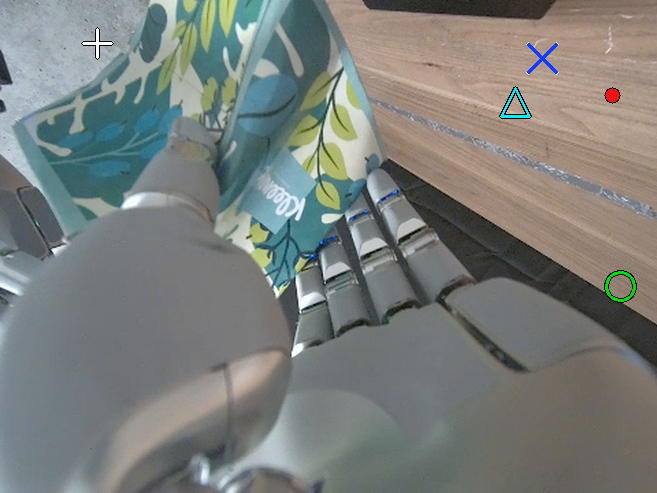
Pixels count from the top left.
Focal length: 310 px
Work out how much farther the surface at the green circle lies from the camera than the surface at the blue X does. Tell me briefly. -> I'd say 6.7 inches.
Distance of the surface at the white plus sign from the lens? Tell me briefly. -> That's 28.8 inches.
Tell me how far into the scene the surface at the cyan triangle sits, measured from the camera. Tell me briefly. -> That's 12.8 inches.
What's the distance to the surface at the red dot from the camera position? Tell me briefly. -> About 9.1 inches.
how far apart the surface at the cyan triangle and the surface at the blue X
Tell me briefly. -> Straight line: 2.7 inches.
